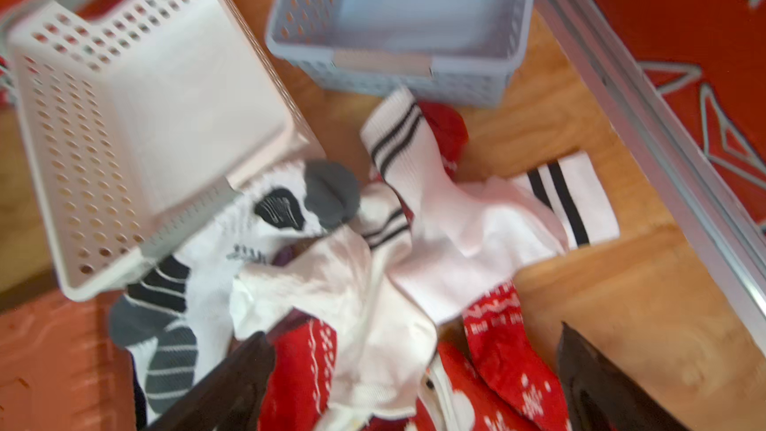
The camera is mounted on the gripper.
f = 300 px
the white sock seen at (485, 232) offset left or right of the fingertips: 2 in right
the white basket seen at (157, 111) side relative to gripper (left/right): Left
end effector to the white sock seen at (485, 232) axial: 6 in
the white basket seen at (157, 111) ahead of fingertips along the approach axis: 11 in
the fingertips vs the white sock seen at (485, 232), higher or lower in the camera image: Lower
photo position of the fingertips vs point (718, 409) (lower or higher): Higher
